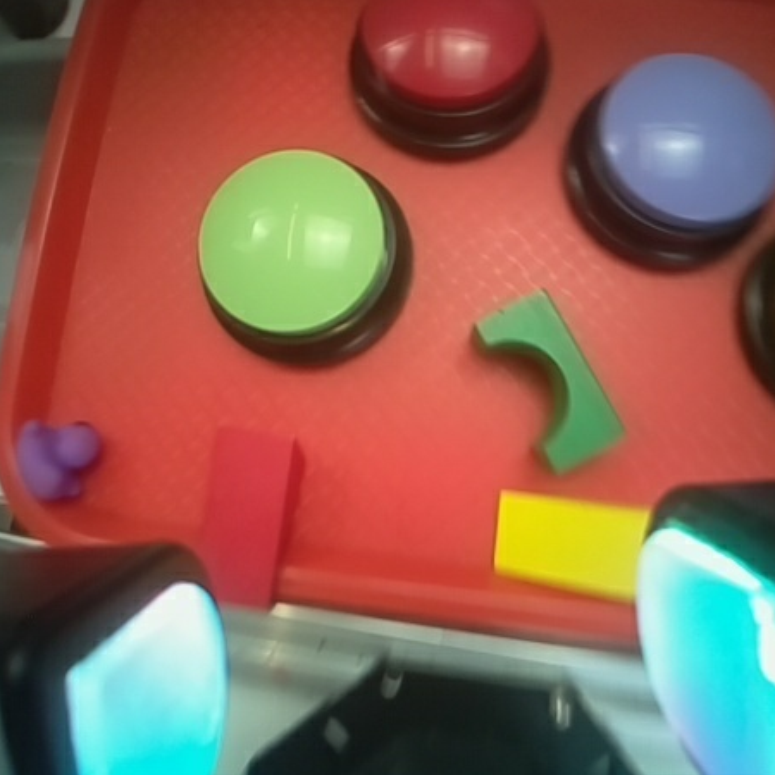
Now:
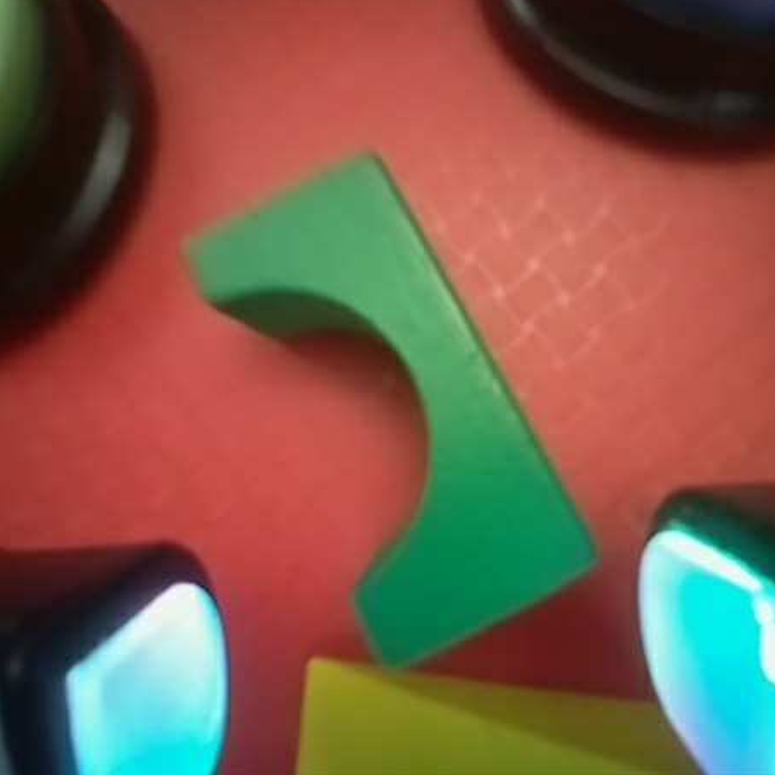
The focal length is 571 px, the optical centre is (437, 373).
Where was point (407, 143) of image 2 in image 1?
[534, 265]
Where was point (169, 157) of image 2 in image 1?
[423, 269]
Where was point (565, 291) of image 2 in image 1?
[606, 335]
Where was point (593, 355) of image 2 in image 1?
[617, 362]
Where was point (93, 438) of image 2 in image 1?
[395, 399]
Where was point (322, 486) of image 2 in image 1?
[501, 419]
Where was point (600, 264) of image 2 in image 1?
[620, 322]
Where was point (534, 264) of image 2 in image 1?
[593, 322]
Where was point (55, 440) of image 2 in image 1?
[376, 400]
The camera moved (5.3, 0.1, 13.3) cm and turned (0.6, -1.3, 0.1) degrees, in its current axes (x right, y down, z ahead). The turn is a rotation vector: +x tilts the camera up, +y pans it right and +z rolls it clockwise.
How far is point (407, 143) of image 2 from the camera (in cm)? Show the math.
In image 1: (534, 265)
Lens distortion: small
Without the rotation = (534, 265) rotated by (-0.6, 1.3, -0.1) degrees = (547, 271)
Parallax in x = 547 - 407 = 140 px
Pixels from centre = 547 - 437 = 110 px
Depth = (focal length * move right - pixels from centre * move ahead) / parallax = (571 * 5.3 - 110 * 13.3) / 140 = (3026.3 - 1463) / 140 = 1563.3 / 140 = 11.2 cm
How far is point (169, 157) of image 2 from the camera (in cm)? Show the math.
In image 1: (423, 269)
Lens distortion: small
Without the rotation = (423, 269) rotated by (-0.6, 1.3, -0.1) degrees = (436, 275)
Parallax in x = 436 - 169 = 267 px
Pixels from centre = 436 - 437 = -1 px
Depth = (focal length * move right - pixels from centre * move ahead) / parallax = (571 * 5.3 - (-1) * 13.3) / 267 = (3026.3 - (-13.3)) / 267 = 3039.6 / 267 = 11.4 cm
